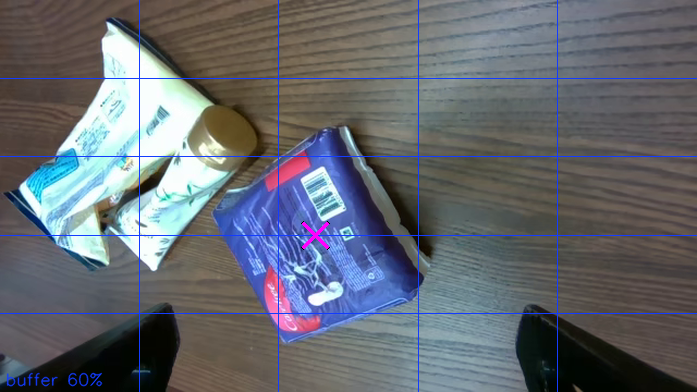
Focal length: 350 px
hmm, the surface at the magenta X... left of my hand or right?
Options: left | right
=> left
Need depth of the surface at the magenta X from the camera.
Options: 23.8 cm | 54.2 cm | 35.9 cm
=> 23.8 cm
